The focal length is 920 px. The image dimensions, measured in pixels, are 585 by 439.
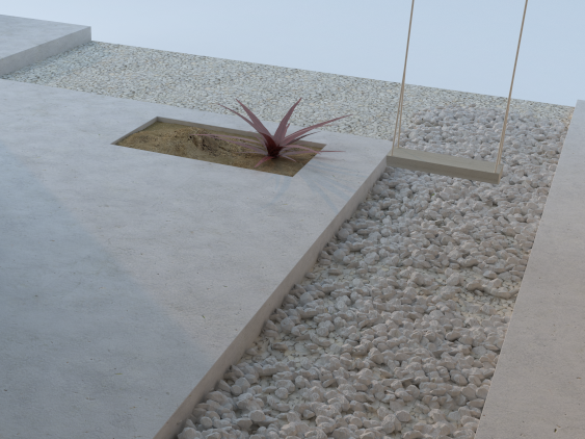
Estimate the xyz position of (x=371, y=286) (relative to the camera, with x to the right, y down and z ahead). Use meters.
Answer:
(0.31, 0.27, 3.69)

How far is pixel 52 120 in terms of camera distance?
5105 millimetres

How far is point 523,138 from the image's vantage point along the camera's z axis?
5.53m

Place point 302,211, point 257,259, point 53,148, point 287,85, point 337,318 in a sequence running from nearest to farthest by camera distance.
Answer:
1. point 337,318
2. point 257,259
3. point 302,211
4. point 53,148
5. point 287,85

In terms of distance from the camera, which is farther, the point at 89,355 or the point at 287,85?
the point at 287,85

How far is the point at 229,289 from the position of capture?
3.40m

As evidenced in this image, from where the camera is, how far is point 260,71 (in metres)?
6.75

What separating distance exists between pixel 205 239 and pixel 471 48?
7.55 m

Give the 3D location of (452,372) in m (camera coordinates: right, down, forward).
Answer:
(0.54, 0.52, 3.14)

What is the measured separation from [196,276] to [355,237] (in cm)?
91

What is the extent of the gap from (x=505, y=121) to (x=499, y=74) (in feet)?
20.3

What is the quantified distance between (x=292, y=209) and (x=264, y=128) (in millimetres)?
899

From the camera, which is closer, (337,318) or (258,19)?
(337,318)

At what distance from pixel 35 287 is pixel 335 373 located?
1.14 metres

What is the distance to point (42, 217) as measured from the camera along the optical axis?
3.88 metres

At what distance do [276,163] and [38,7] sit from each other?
7884 millimetres

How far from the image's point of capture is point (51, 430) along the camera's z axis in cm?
255

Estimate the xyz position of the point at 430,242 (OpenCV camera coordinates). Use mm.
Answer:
(616, 107, 4168)

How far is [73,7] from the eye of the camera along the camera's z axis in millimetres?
11671

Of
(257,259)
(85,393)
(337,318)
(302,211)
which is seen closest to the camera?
(85,393)

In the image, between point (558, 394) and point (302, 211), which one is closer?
point (558, 394)

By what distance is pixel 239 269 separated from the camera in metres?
3.55

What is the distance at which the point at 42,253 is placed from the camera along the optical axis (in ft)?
11.7
